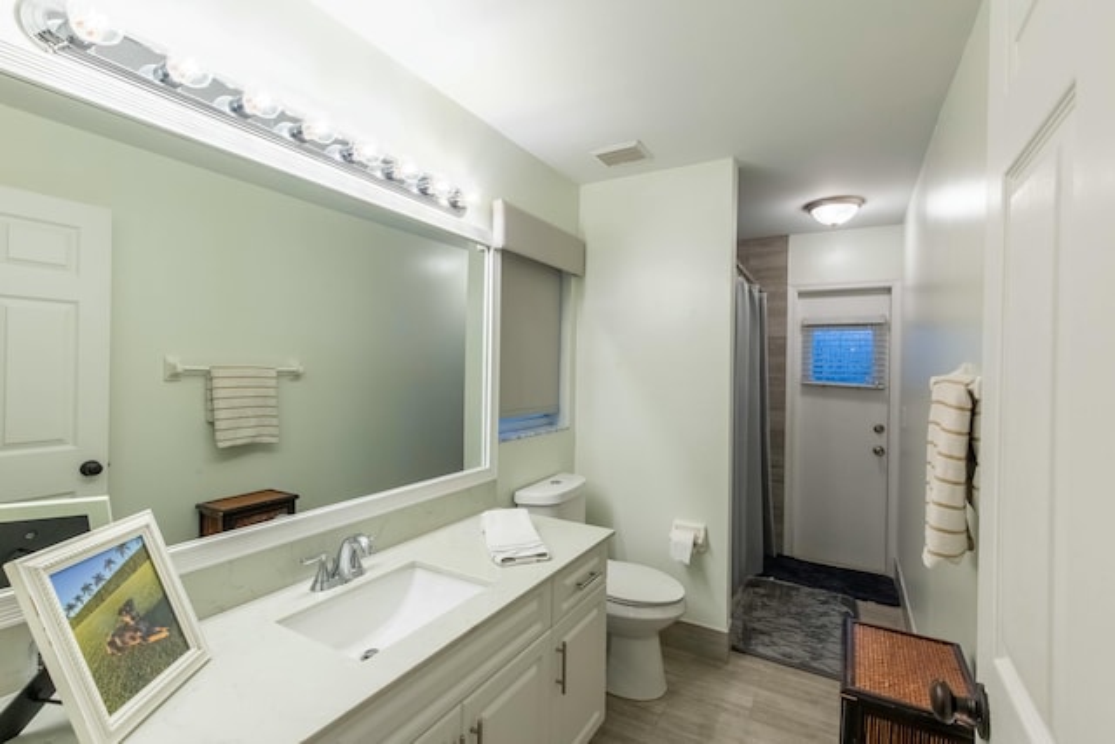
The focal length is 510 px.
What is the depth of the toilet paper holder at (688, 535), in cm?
248.6
